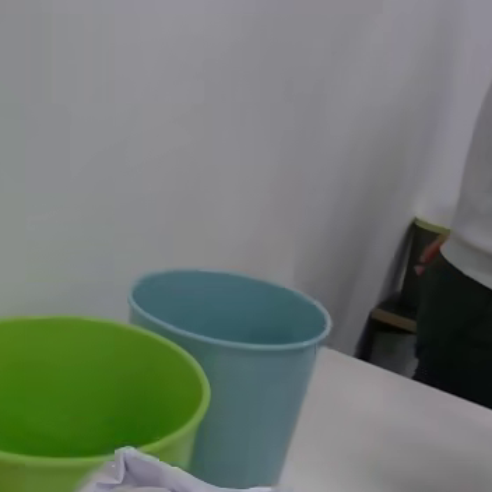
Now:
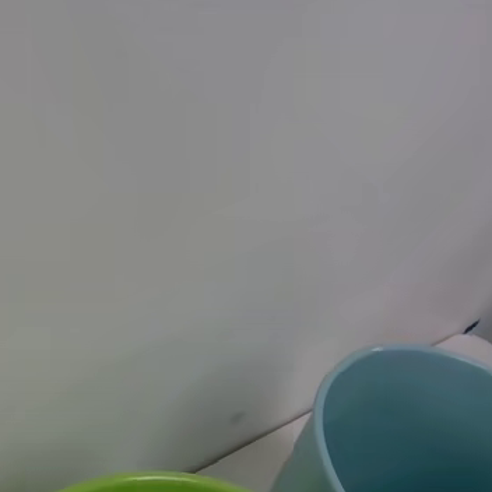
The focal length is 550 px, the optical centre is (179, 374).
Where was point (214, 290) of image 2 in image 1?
[56, 266]
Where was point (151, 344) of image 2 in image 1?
[21, 305]
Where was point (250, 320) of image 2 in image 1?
[89, 295]
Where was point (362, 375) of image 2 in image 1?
[159, 290]
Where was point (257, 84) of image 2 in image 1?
[49, 128]
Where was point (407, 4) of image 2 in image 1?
[125, 87]
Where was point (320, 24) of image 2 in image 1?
[76, 96]
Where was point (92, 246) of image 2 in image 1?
out of view
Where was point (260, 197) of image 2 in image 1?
[70, 200]
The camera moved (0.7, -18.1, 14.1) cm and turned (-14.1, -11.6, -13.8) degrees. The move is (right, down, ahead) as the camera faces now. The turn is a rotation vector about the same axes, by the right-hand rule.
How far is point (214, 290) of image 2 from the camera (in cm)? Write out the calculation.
Match in image 1: (56, 266)
Lens distortion: small
Without the rotation = (56, 266) rotated by (14.1, 11.6, 13.8) degrees = (211, 105)
Shift in y = 105 - 290 = -185 px
Pixels from centre = 105 - 374 = -269 px
Depth = (focal length * move down - pixels from centre * move ahead) / shift = (550 * (-18.1) - (-269) * 14.1) / (-185) = (-9955 - (-3792.9)) / (-185) = -6162.1 / (-185) = 33.3 cm
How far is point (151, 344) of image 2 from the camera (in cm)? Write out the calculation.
Match in image 1: (21, 305)
Lens distortion: small
Without the rotation = (21, 305) rotated by (14.1, 11.6, 13.8) degrees = (167, 141)
Shift in y = 141 - 344 = -203 px
Pixels from centre = 141 - 374 = -233 px
Depth = (focal length * move down - pixels from centre * move ahead) / shift = (550 * (-18.1) - (-233) * 14.1) / (-203) = (-9955 - (-3285.3)) / (-203) = -6669.7 / (-203) = 32.9 cm
